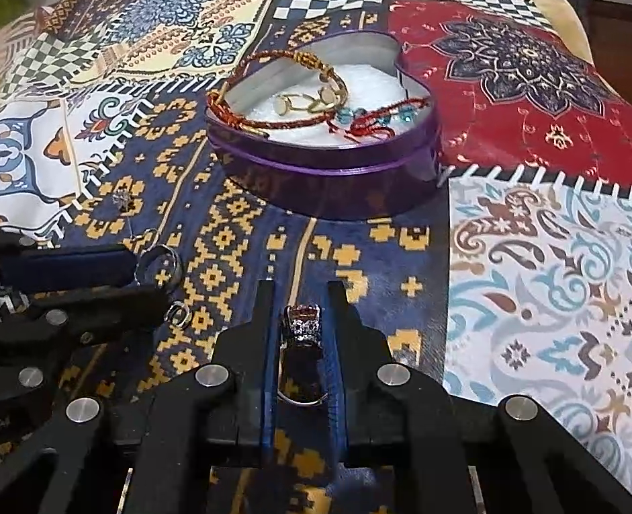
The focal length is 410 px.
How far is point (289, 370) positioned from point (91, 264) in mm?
91

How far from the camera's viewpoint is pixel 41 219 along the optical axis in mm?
198

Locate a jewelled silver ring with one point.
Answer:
(303,327)

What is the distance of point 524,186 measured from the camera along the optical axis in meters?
0.15

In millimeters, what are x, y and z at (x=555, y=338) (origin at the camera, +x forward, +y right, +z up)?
(111, 74, -27)

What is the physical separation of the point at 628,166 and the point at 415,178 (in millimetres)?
113

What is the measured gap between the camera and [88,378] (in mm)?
135

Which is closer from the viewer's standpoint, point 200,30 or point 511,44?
point 511,44

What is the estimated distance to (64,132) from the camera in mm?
243

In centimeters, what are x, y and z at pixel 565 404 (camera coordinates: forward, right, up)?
(10.1, 7.3, -4.6)

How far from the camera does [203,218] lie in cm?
17.6

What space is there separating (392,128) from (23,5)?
193.8 centimetres

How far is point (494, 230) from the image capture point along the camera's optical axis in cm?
13.7

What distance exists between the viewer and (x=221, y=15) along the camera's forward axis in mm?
286

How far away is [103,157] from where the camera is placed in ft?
0.74

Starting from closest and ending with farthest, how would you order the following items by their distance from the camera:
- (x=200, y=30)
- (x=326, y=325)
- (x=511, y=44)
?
(x=326, y=325) → (x=511, y=44) → (x=200, y=30)

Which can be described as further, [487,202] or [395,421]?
[487,202]

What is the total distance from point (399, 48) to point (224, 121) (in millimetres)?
88
